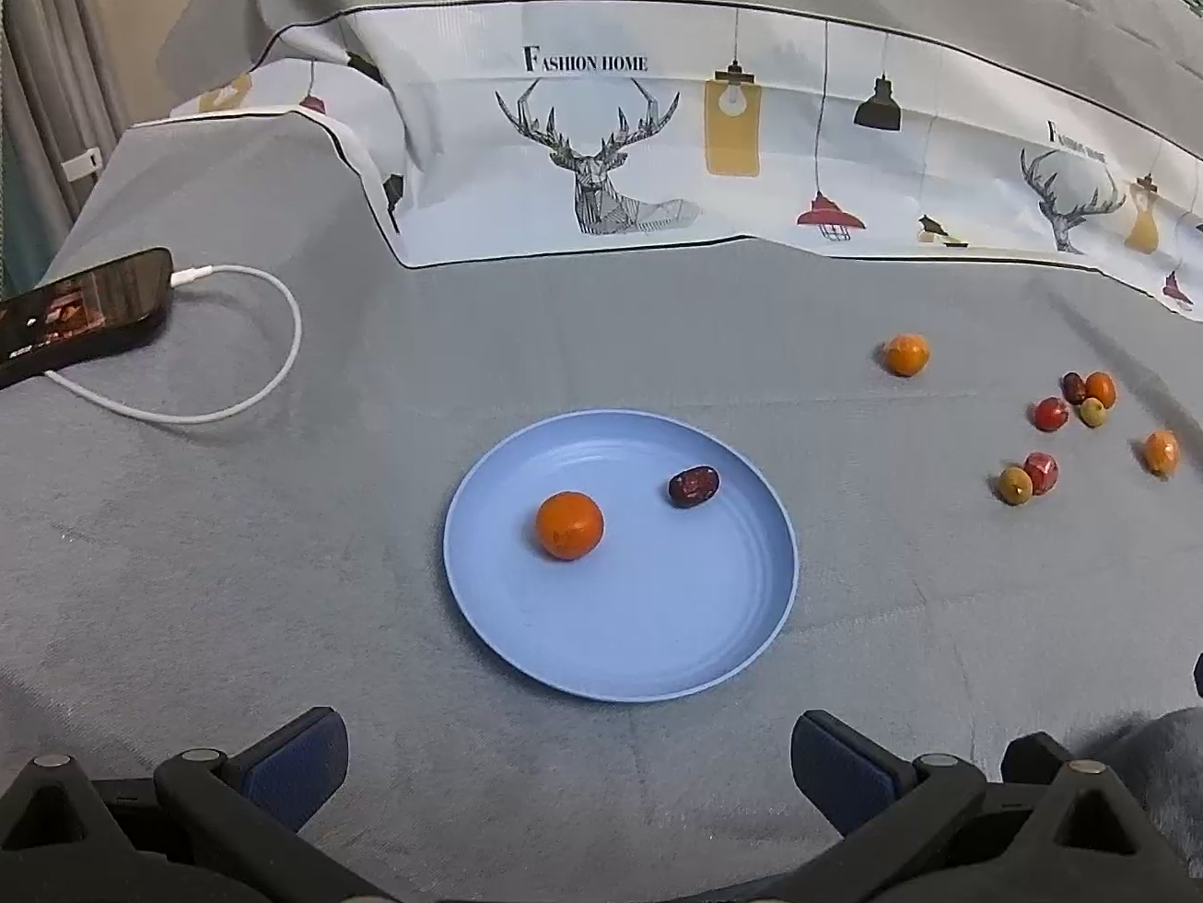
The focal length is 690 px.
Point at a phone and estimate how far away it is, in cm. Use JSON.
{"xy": [99, 310], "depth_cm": 26.6}
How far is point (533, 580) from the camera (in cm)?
38.3
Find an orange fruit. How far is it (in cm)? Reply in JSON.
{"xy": [571, 522], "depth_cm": 37.8}
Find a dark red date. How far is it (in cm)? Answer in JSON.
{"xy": [688, 489], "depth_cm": 40.9}
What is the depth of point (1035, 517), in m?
0.429
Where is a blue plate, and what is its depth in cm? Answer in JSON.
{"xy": [678, 597], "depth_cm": 38.2}
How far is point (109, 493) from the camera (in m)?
0.243
